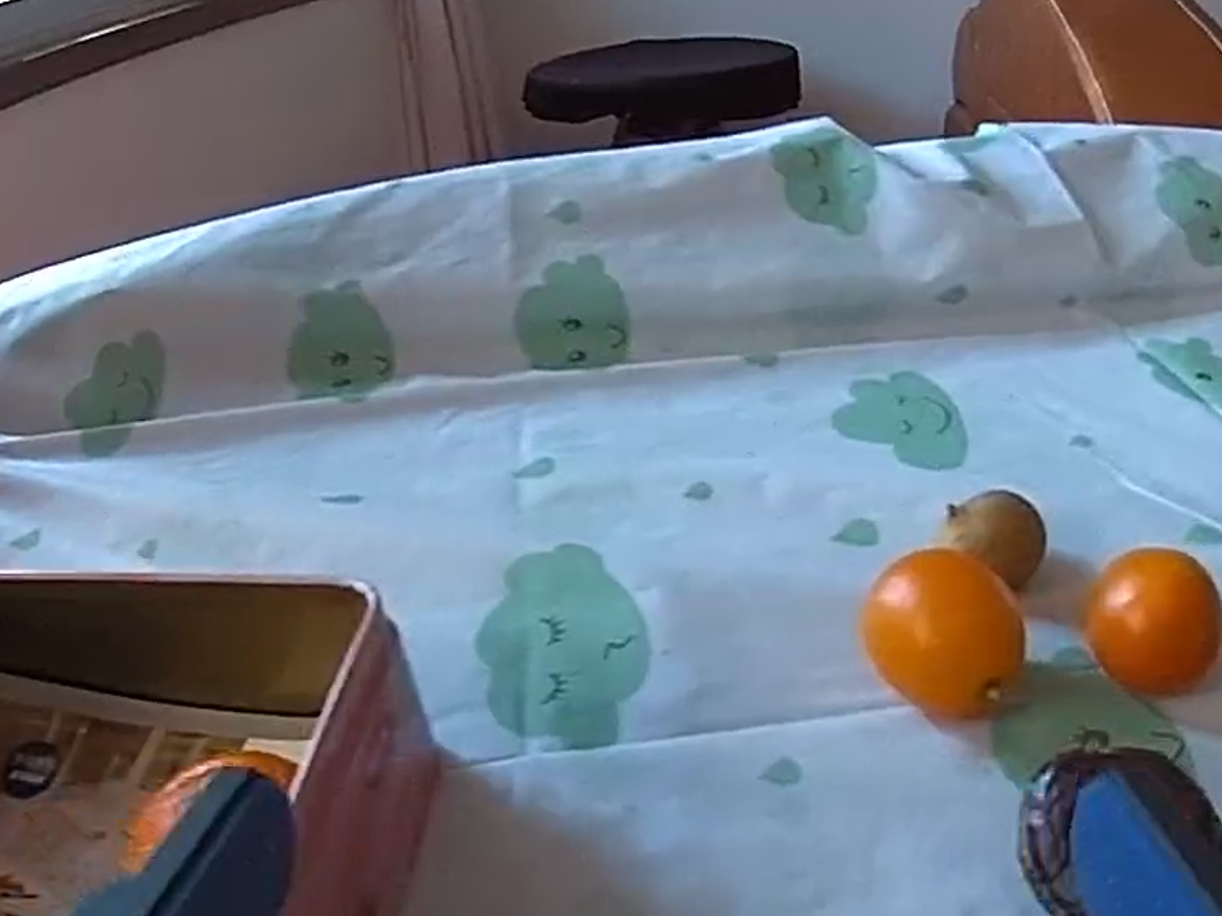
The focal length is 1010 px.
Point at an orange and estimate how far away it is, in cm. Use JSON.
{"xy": [939, 622], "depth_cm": 20.8}
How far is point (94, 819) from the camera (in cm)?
20.2
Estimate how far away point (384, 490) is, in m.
0.312
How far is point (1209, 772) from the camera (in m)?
0.194
